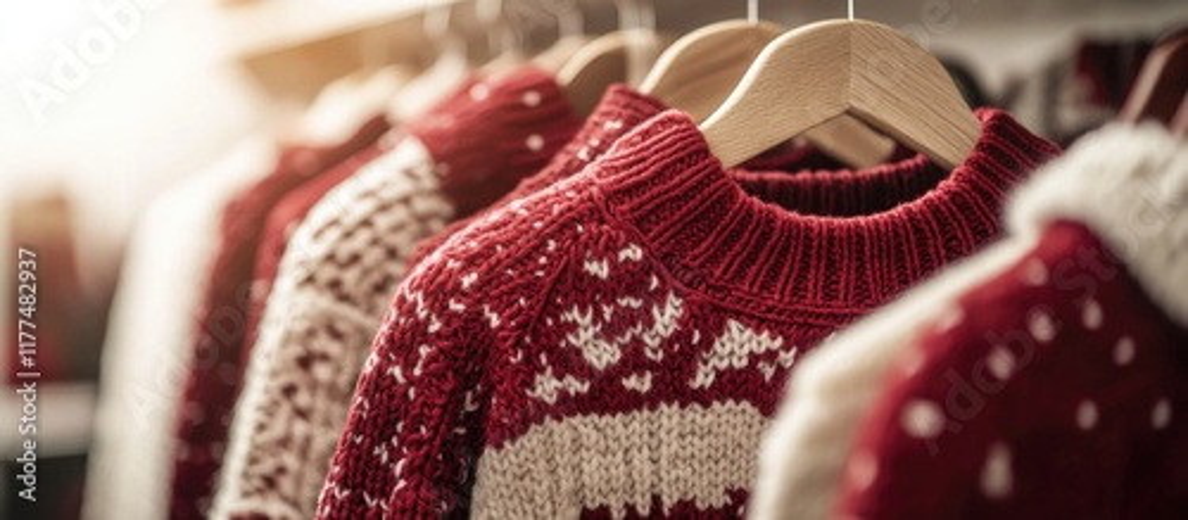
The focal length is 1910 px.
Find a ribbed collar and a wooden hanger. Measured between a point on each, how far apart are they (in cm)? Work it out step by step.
Ribbed collar: at (820, 243), depth: about 122.7 cm
Wooden hanger: at (844, 89), depth: about 124.6 cm
Gap in the image plane: about 10.2 cm
Depth gap = 124.6 - 122.7 = 1.9 cm
Total distance = sqrt(gap in the image plane^2 + depth gap^2) = sqrt(10.2^2 + 1.9^2) = 10.4 cm
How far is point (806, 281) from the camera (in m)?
1.217
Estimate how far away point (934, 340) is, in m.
0.863
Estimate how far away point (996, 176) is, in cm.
123.8
